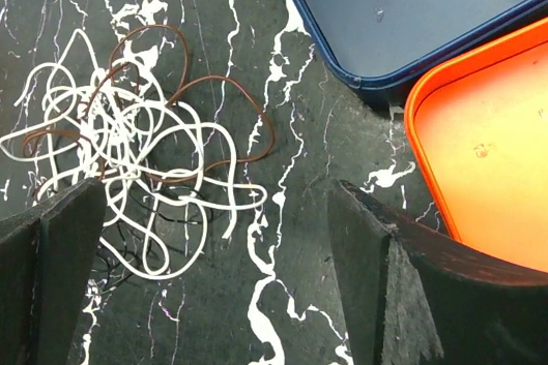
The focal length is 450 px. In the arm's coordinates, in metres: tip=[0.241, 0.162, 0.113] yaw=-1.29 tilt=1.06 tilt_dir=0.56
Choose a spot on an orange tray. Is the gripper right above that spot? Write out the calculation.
Orange tray: at (541, 113)
Where the gripper would land: (303, 189)
Gap right in the picture: about 0.109 m
Gap up in the picture: about 0.032 m
Picture right, in the arm's axes = (cos(yaw), sin(yaw)) = (cos(-1.29), sin(-1.29)) = (0.277, -0.961)
Picture up, in the arm's axes = (-sin(yaw), cos(yaw)) = (0.961, 0.277)
Move = gap right * picture right + gap up * picture up = 0.109 * (0.277, -0.961) + 0.032 * (0.961, 0.277) = (0.061, -0.096) m
Target = tip + move = (0.241, 0.162) + (0.061, -0.096) = (0.302, 0.066) m
Length of the move = sqrt(0.061^2 + (-0.096)^2) = 0.114 m
Lined up (within 0.02 m)? 0.114 >= 0.02, so no
